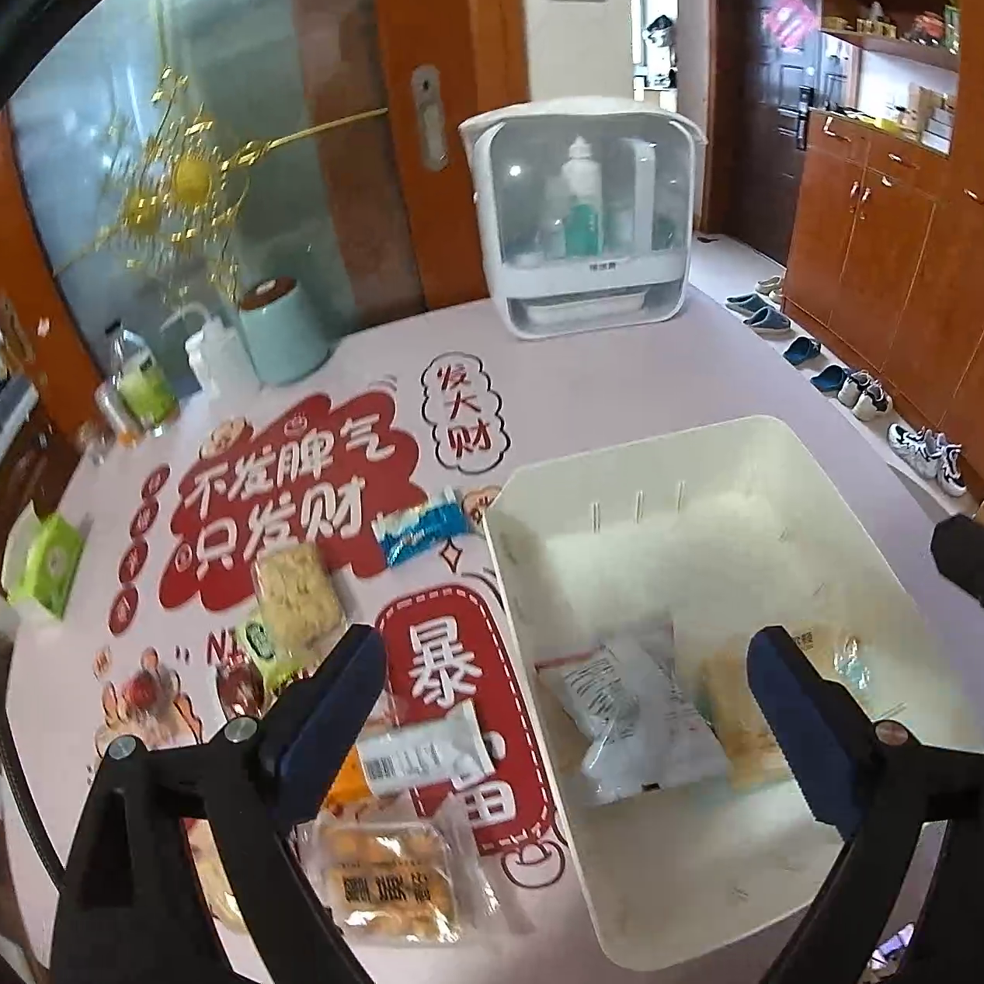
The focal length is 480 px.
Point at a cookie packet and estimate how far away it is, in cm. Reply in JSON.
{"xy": [394, 877], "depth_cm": 19.4}
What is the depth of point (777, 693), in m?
0.091
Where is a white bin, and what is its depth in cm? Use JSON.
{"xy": [721, 526], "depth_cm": 38.6}
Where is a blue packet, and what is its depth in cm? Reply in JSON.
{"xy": [407, 533], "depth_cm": 37.7}
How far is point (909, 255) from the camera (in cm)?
119.9
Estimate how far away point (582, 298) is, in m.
0.541
